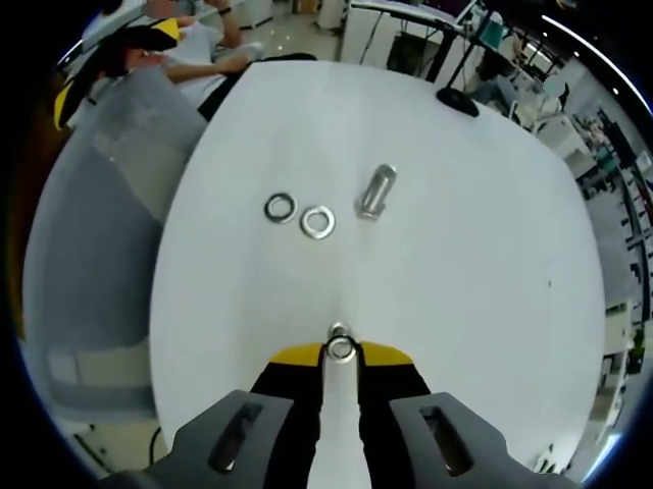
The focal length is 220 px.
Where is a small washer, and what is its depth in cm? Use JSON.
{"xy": [313, 211], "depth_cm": 22.1}
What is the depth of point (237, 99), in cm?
28.0
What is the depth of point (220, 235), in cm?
20.5
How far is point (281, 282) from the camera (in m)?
0.197
